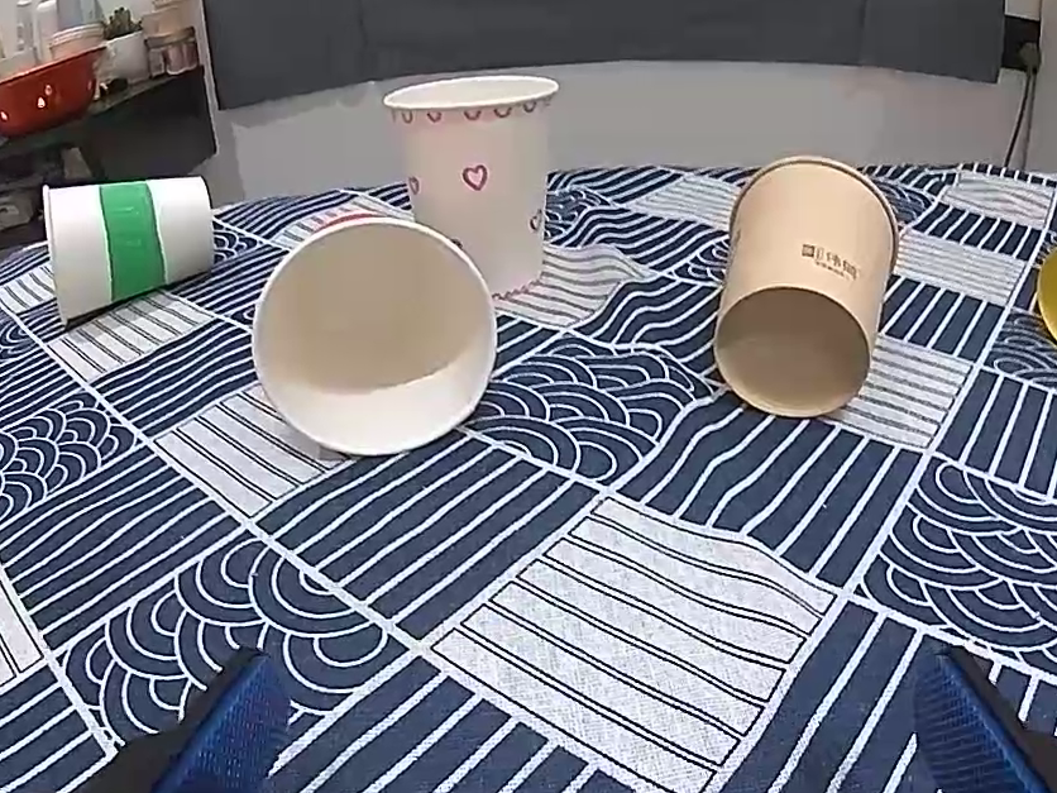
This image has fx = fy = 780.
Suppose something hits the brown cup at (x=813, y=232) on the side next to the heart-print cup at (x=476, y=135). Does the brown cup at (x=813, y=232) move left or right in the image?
Right.
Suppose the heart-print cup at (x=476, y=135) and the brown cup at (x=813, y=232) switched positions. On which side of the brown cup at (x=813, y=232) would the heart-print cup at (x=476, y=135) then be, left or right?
Right.
